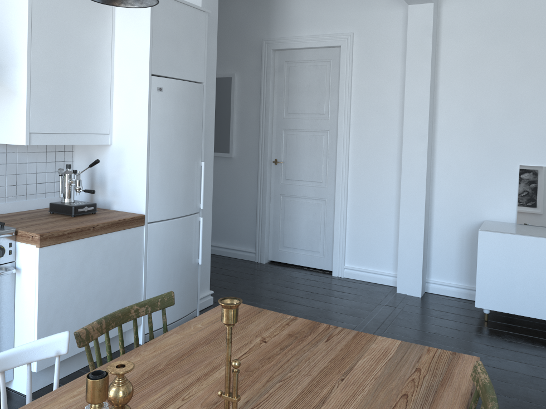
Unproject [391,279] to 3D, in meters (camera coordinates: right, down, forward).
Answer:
(1.15, 0.71, 4.86)

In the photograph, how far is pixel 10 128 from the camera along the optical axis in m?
2.87

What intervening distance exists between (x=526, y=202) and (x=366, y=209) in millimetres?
1431

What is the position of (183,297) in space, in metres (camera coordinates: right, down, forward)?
(-0.66, 0.68, 3.72)

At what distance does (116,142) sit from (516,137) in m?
3.29

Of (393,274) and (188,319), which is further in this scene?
(393,274)

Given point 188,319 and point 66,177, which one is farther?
point 188,319

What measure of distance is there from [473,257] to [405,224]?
0.66 m

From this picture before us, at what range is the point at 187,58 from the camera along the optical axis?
348cm

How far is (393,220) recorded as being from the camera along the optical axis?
15.7 feet

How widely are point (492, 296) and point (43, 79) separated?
3.56 m

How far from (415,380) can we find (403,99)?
3.50m

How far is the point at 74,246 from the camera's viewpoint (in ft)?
9.28

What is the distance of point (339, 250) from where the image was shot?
5.07m

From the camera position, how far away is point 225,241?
5.77 m

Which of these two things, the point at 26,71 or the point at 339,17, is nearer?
the point at 26,71

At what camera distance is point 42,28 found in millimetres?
2794

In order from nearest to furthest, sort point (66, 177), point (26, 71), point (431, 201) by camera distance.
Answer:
point (26, 71) < point (66, 177) < point (431, 201)

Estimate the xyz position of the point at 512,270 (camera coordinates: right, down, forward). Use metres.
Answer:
(1.84, 0.50, 3.83)

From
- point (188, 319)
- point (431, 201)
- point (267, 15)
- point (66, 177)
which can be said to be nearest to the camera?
point (66, 177)

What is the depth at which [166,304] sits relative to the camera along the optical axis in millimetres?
1928

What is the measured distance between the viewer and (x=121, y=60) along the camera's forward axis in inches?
128

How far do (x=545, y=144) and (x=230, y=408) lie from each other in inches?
148
